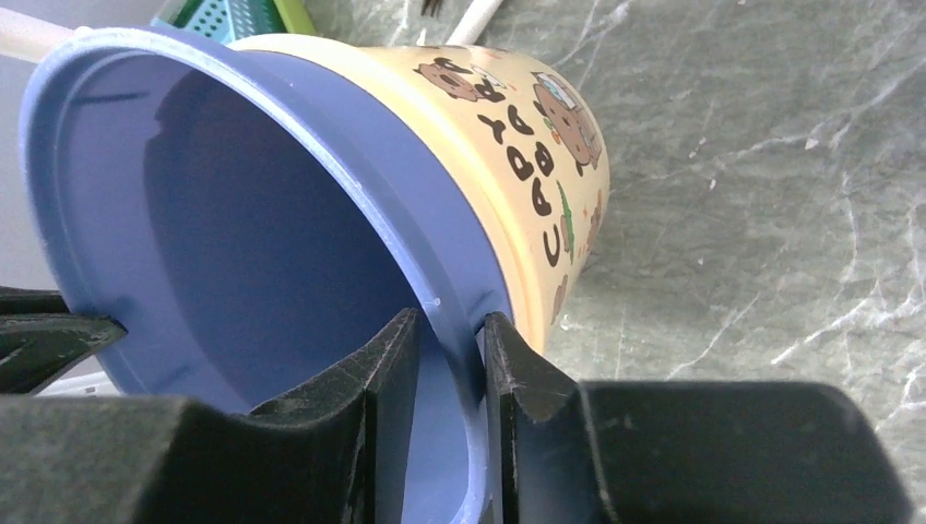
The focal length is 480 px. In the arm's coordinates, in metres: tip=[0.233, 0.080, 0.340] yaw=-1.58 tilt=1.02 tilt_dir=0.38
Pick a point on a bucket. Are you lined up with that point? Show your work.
Bucket: at (294, 185)
Spot straight below the gripper: (658, 292)
Offset right in the picture ≈ -0.154 m
Offset up in the picture ≈ 0.069 m
Picture right, in the arm's axes = (cos(yaw), sin(yaw)) = (cos(-1.58), sin(-1.58)) = (-0.009, -1.000)
Picture up, in the arm's axes = (-sin(yaw), cos(yaw)) = (1.000, -0.009)
Move = offset right × picture right + offset up × picture up = -0.154 × (-0.009, -1.000) + 0.069 × (1.000, -0.009) = (0.070, 0.153) m
Goal = tip + move = (0.233, 0.080) + (0.070, 0.153) = (0.303, 0.233) m
Length of the move = √(0.070² + 0.153²) = 0.168 m
Lined up (within 0.02 m)? 0.168 ≥ 0.02, so no
